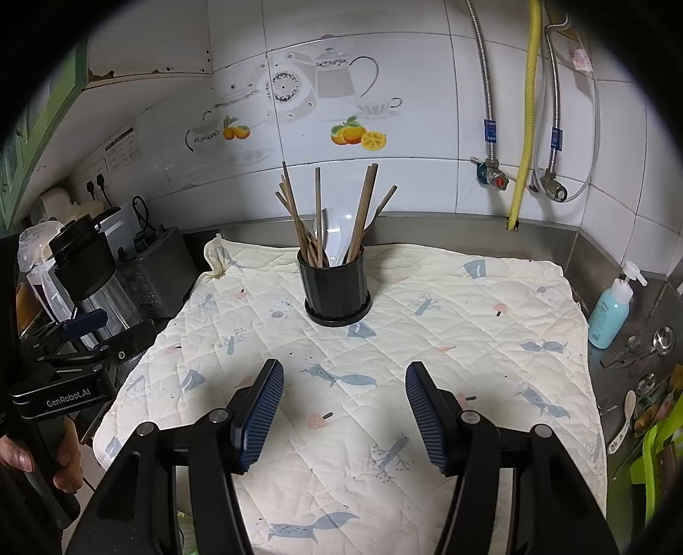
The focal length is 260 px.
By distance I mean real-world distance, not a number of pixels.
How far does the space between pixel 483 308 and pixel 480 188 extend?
22.7 centimetres

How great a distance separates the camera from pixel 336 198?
0.490 m

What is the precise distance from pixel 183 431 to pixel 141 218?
667 millimetres

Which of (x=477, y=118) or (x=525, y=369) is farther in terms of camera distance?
(x=477, y=118)

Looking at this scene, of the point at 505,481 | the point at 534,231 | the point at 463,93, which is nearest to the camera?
the point at 505,481

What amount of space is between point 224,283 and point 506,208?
0.625m

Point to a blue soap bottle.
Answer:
(613, 307)

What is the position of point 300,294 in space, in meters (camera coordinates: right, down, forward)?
(-0.081, 0.000, 0.493)

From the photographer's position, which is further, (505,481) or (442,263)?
(442,263)

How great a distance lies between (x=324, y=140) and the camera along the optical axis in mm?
419

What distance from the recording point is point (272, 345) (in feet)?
1.303

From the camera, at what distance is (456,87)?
0.311 meters

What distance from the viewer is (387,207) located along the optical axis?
1.589ft

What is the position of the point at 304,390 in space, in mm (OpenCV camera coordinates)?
(-51, 127, 327)

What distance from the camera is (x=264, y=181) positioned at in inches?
19.12

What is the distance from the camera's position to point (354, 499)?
0.688 feet

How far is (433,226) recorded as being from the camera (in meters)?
0.465

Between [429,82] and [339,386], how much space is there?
50.4 centimetres
